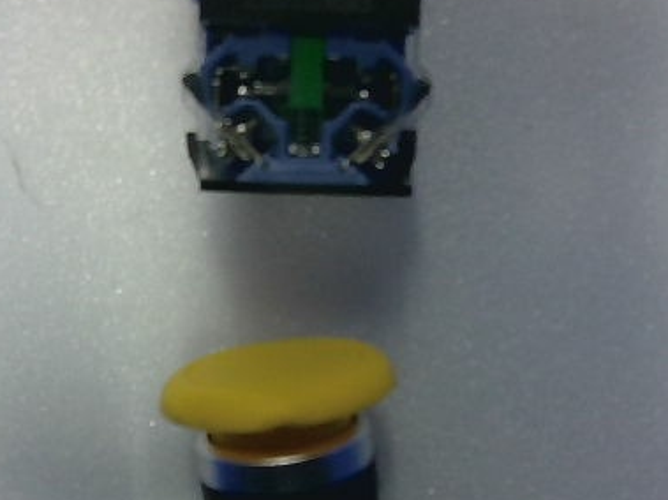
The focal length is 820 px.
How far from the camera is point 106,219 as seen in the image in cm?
15.1

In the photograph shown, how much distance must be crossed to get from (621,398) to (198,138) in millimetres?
95

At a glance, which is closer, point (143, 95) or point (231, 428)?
point (231, 428)

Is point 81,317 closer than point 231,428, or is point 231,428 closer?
point 231,428

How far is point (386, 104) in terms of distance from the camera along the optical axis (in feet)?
0.411

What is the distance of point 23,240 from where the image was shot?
0.491 feet

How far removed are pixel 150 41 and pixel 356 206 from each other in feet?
0.160

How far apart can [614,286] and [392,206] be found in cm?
4.5

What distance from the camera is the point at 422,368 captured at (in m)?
0.158

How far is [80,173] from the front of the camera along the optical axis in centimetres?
15.0

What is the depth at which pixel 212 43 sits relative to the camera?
12.1cm

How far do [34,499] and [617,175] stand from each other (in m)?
0.127

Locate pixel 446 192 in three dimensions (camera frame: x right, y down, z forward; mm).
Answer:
(21, -11, 156)

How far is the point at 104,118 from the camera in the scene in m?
0.150

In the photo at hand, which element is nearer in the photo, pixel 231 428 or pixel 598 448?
pixel 231 428

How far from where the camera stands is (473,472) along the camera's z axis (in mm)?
159

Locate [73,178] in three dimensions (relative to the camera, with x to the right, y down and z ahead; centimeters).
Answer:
(-4.9, -1.3, 15.0)

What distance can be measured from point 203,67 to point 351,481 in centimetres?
6.8

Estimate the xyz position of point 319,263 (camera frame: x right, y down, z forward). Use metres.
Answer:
(-0.003, 0.003, 0.155)

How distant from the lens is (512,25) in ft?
0.509

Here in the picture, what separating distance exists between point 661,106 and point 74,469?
13.0cm
